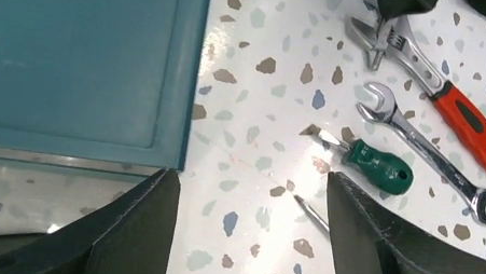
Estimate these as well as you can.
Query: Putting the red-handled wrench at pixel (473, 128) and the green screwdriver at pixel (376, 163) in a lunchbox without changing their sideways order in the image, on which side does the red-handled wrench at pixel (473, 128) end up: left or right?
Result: right
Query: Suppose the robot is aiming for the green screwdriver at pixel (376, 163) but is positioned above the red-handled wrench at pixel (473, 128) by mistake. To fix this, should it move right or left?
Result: left
